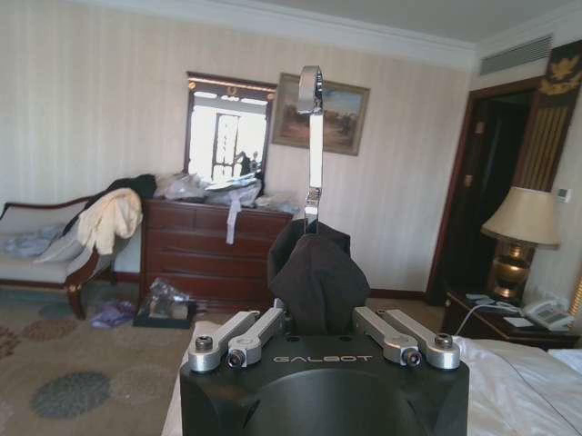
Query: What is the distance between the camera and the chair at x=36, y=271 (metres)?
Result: 2.468 m
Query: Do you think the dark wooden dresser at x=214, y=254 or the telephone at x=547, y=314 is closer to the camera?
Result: The telephone
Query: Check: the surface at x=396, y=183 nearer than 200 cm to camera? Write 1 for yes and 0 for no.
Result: 0
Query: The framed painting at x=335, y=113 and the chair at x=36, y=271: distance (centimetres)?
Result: 265.6 cm
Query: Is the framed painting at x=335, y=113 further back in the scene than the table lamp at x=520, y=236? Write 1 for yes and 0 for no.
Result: 1
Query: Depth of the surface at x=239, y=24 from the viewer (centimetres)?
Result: 299.0 cm
